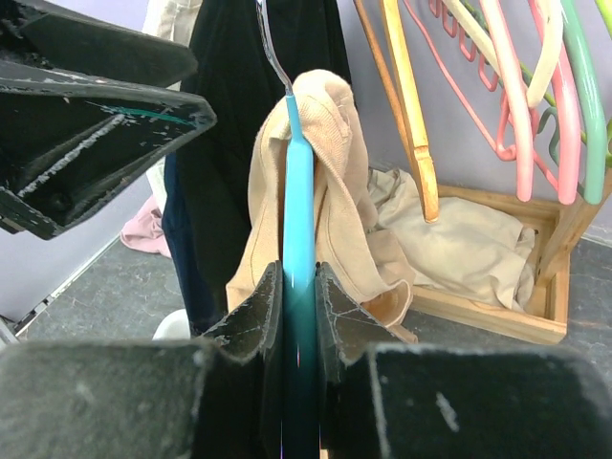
Which is closest to the camera between the spot at pixel (x=587, y=230) and the spot at pixel (x=150, y=372)? -> spot at pixel (x=150, y=372)
How far is the spot at pixel (x=574, y=270) from me, looking through this camera? Give it in cm. No need to be exact. -> 60
I'd like to know the distance between the spot at pixel (x=485, y=180) and the spot at pixel (x=150, y=372). Give it in cm. No need to be exact. -> 72
How far does the spot at pixel (x=563, y=277) sit from the spot at pixel (x=167, y=303)? Give it in cm. No need to be exact. -> 66
